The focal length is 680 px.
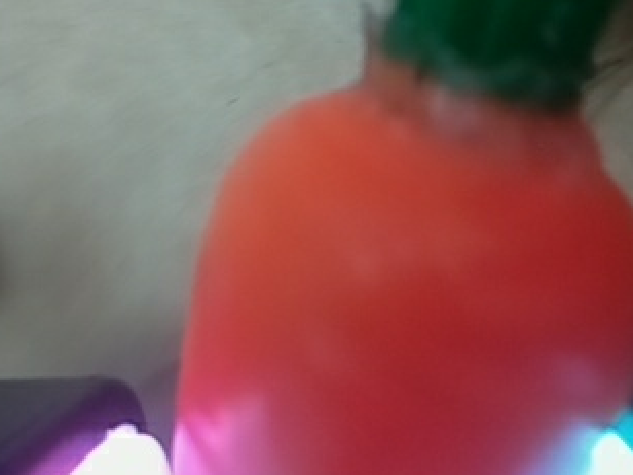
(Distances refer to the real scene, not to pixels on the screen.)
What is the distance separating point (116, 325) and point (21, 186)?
0.027 meters

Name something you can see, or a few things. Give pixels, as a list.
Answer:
- orange carrot (418, 362)

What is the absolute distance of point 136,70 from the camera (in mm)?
107

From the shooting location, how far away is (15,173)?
10.8 cm

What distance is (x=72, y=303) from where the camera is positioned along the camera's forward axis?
0.112 metres

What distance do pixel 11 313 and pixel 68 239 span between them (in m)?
0.016

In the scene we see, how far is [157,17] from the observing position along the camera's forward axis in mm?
106

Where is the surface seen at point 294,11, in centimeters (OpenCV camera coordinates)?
(-0.4, -3.6, 10.7)

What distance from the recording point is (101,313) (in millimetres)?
113

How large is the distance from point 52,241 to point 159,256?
0.057 feet

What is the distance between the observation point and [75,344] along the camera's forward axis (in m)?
0.113

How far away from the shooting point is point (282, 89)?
4.27 inches

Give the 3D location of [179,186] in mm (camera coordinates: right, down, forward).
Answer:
(-22, -8, 111)

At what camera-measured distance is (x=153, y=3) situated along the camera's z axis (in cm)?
10.5
